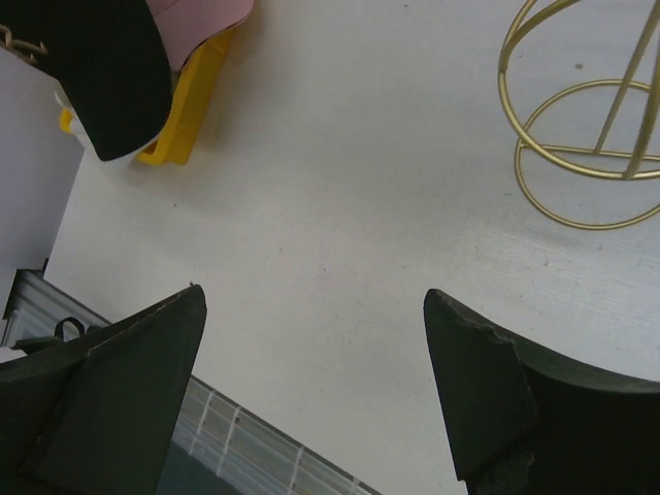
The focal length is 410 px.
The left/right displacement of the black cap at x=99, y=46 relative to the tool tip is 180 mm to the left.
In the gripper's forward direction, the gap from the tips to the black cap at x=99, y=46 measures 247 mm.
